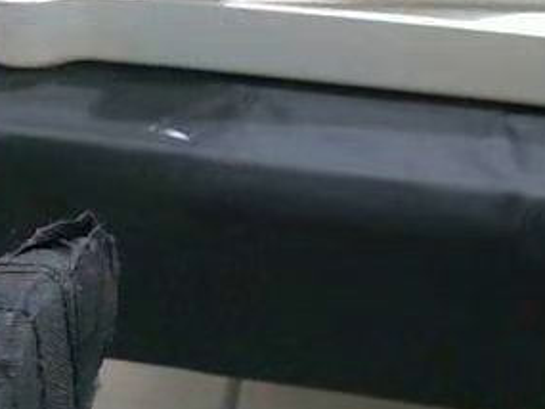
* **lens-to-spot at (375, 247) distance:** 30.7 cm.
* **measured distance the spot at (199, 201) to the spot at (375, 247):** 7.3 cm.
* **the spot at (228, 322) ↔ the spot at (479, 111) distance:** 15.1 cm.
* **the spot at (65, 2) distance from lens:** 38.0 cm.
* **the spot at (199, 201) camera distance:** 31.6 cm.
* **distance the spot at (245, 10) to the spot at (314, 86):** 5.0 cm.
